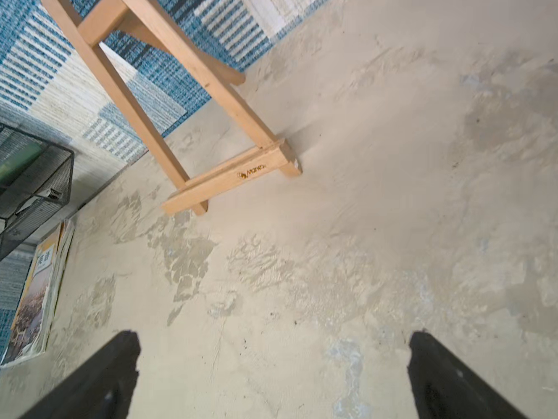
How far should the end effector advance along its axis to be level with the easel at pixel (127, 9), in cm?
23.6 centimetres
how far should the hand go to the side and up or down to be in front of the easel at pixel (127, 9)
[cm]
Left 13.5 centimetres, then up 10.9 centimetres
